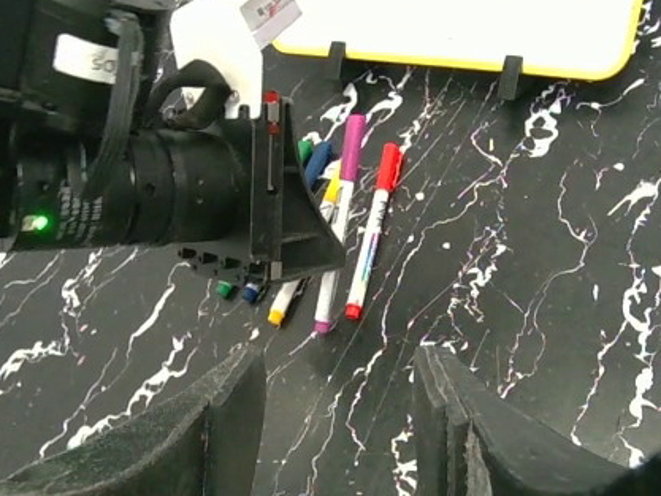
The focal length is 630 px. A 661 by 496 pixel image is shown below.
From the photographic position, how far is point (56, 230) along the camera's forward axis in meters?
0.260

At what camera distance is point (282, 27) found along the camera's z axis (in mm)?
318

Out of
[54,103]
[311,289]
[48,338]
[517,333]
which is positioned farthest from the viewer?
[48,338]

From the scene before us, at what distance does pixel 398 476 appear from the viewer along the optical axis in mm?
351

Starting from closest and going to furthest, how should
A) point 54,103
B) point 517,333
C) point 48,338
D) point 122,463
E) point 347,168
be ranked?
point 122,463 < point 54,103 < point 517,333 < point 347,168 < point 48,338

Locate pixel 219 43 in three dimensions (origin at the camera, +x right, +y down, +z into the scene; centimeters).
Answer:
(-5.2, -9.7, 30.6)

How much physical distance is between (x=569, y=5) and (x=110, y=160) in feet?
1.093

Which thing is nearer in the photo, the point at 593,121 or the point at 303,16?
the point at 593,121

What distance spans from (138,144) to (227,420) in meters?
0.198

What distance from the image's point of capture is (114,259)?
0.529 m

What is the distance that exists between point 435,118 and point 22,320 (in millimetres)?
376

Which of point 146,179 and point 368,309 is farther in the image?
point 368,309

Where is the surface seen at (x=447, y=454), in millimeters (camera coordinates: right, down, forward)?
(19, 34, 100)

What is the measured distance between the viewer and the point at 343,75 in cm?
54.9

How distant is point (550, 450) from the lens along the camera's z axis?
79 millimetres

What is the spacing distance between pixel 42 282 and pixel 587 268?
439mm

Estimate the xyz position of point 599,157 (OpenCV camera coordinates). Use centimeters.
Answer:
(18.3, -6.1, 41.4)

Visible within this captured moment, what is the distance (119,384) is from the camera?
1.505 ft

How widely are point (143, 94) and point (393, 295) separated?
22.0 cm

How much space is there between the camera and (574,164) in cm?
41.9

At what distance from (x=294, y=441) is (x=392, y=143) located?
229 mm

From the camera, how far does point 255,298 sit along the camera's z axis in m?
0.452

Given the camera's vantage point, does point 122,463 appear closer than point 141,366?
Yes
